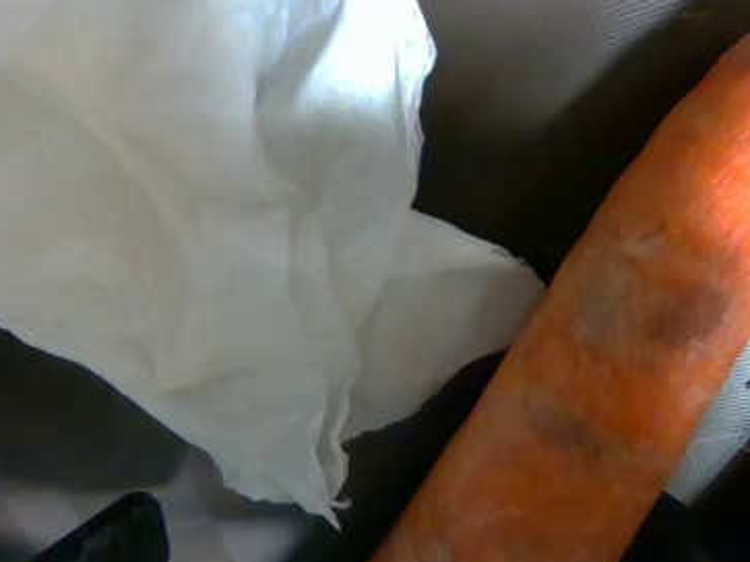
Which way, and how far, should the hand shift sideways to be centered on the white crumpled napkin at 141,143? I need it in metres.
left 0.025
